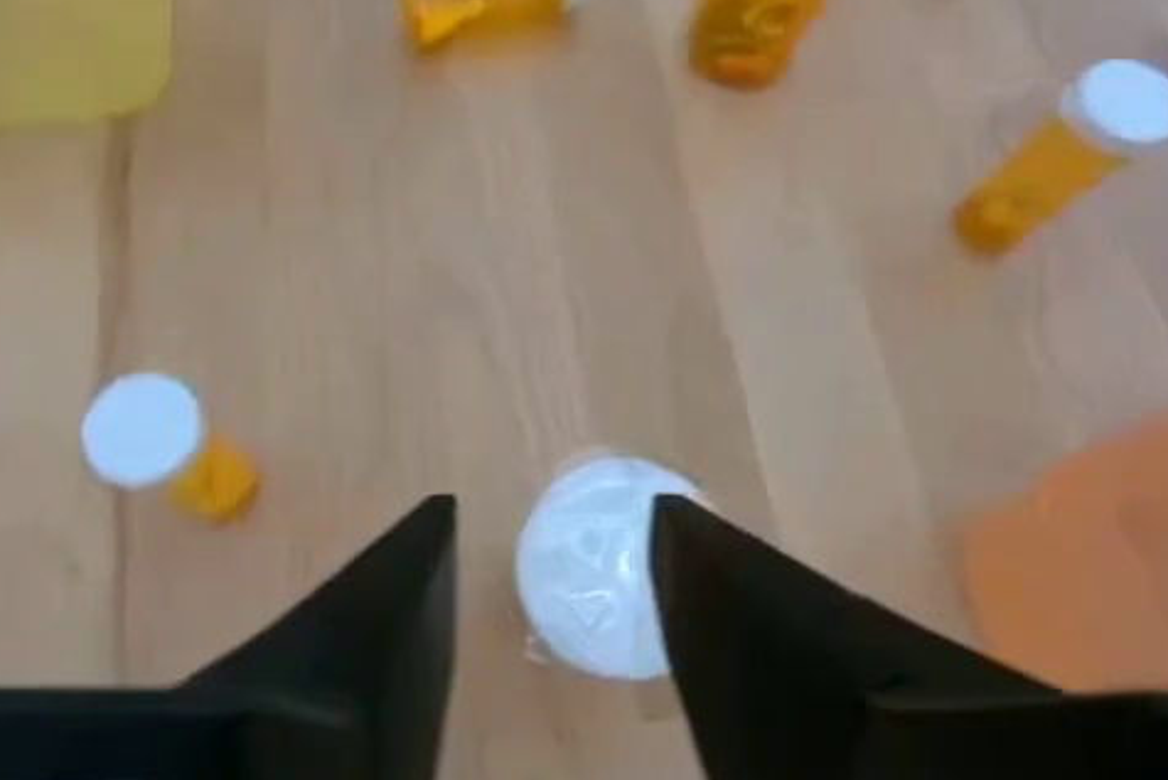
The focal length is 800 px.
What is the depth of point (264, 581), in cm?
22.4
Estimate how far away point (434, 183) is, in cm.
26.7
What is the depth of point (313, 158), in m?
0.270
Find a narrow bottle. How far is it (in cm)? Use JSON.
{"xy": [153, 449], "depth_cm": 17.4}
